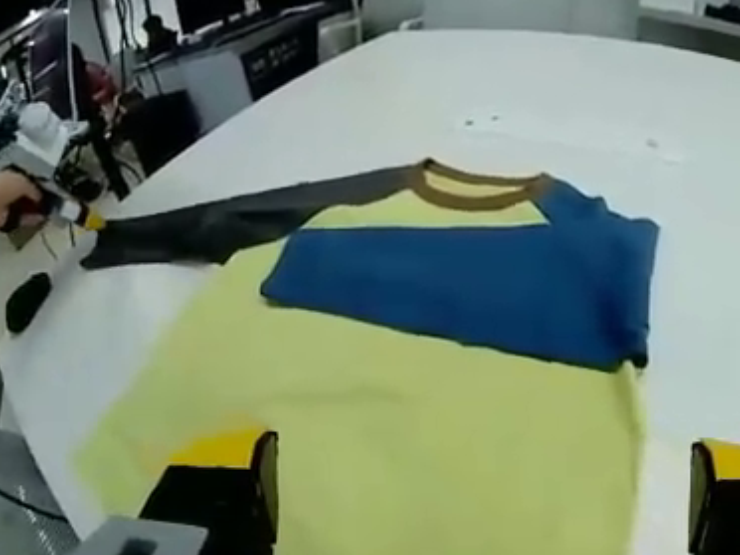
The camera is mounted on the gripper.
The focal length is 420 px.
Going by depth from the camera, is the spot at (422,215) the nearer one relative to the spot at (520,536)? no
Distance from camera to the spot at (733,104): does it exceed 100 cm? no
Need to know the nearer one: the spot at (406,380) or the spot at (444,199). spot at (406,380)
